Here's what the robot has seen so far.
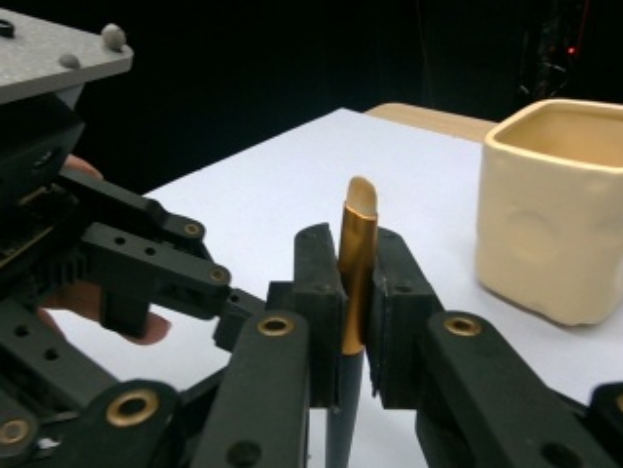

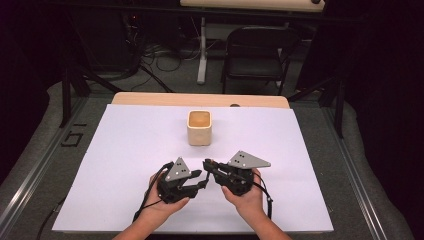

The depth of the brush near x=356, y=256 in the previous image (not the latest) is three inches.
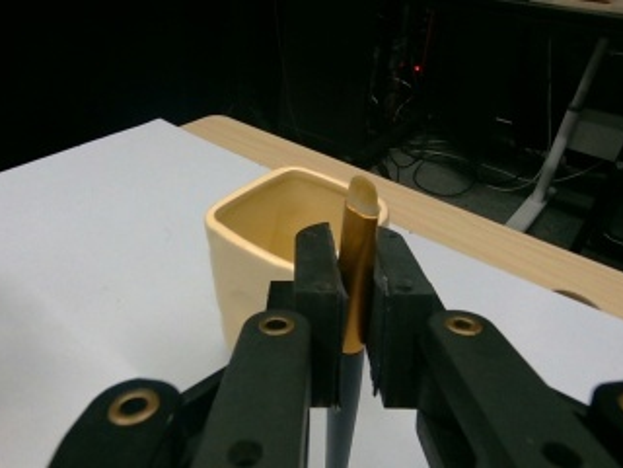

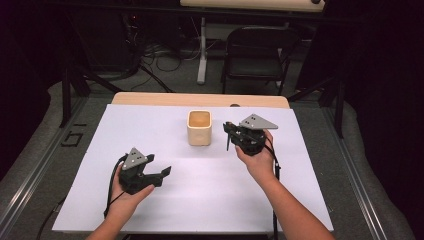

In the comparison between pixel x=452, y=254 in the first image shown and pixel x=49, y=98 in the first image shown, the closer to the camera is pixel x=49, y=98 in the first image shown.
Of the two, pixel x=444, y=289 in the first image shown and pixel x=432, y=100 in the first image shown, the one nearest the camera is pixel x=444, y=289 in the first image shown.
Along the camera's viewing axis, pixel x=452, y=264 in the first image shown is thirteen inches out.
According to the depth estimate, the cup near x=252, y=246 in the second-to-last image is eight inches from the camera.
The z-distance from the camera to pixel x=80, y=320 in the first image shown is thirteen inches.
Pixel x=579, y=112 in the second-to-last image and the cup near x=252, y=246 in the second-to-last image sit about sixty inches from each other.
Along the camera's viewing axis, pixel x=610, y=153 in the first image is ten inches out.
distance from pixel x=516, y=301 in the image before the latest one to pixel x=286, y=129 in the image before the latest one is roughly sixty inches
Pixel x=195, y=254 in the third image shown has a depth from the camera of fifteen inches.
